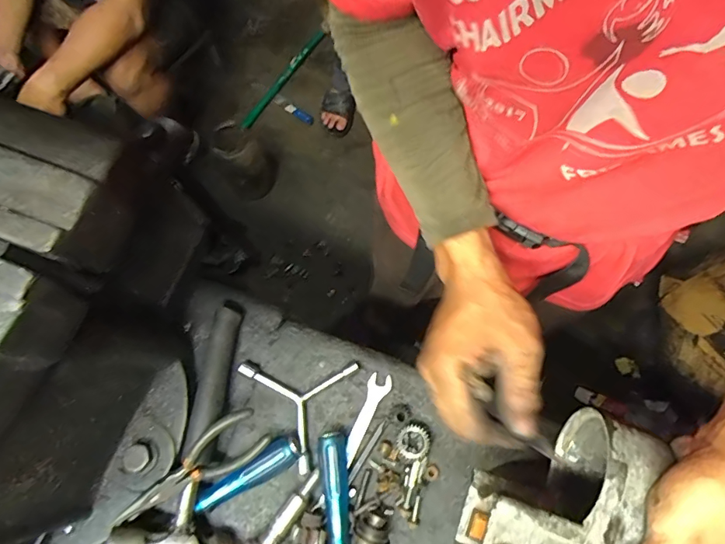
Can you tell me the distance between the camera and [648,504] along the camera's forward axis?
25.6cm

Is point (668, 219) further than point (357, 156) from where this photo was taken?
No

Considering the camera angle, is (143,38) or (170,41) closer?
(143,38)

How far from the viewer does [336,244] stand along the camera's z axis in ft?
4.799

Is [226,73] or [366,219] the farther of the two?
[226,73]

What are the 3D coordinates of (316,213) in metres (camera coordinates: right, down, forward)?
(-0.156, -0.199, 1.510)

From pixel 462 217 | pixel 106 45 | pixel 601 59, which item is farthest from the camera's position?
pixel 106 45

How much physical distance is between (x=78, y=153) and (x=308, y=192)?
4.180ft

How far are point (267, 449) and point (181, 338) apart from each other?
15.0 centimetres

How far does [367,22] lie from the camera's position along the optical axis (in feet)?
1.045

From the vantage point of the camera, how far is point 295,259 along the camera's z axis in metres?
1.444

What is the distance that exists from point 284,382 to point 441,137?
0.981ft

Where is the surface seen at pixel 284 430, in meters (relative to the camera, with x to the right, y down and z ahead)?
(-0.082, 0.166, 0.468)

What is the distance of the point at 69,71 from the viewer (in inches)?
38.17

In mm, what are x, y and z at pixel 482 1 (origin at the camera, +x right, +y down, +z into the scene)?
(62, -140, 231)

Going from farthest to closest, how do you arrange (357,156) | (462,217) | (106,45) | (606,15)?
(357,156) → (106,45) → (462,217) → (606,15)

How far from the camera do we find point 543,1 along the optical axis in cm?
20.7

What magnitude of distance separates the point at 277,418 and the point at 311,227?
107.2 cm

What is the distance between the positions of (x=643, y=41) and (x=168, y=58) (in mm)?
1319

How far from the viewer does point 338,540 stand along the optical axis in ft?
1.353

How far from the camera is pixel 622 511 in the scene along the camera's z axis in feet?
0.856

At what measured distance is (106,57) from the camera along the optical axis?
3.372 ft

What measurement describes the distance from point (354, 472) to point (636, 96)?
391 mm
